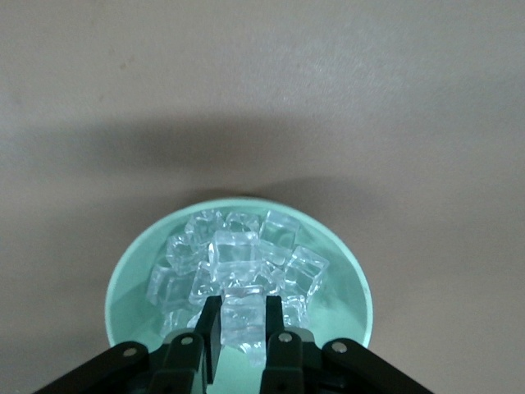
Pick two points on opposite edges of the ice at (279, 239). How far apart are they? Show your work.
True span ≈ 2.0 cm
Edges: (259, 233), (293, 243)
Span in pixels = √((293 - 259)² + (243 - 233)²) = 35 px
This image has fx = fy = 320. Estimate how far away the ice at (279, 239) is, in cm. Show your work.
Distance from the camera = focal length · true span / span in pixels = 320 · 2.0 / 35 = 18.3 cm
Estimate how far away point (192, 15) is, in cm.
17.0
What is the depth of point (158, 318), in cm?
18.7
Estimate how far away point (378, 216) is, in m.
0.203
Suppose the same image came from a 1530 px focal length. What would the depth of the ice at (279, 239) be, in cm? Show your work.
Distance from the camera = focal length · true span / span in pixels = 1530 · 2.0 / 35 = 87.4 cm
